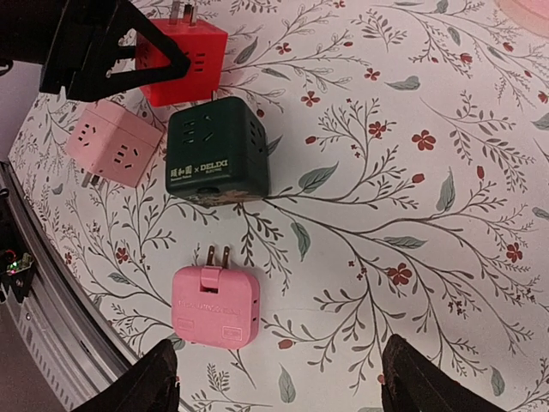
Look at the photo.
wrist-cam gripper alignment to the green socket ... 3.5 cm to the left / 4.6 cm up
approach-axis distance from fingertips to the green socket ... 10.2 cm
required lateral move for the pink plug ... left
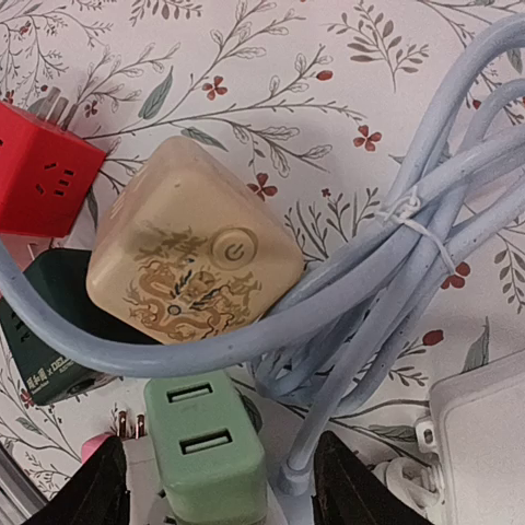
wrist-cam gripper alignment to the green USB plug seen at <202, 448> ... 0.4 cm to the left / 1.0 cm up
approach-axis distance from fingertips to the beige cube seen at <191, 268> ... 3.9 cm
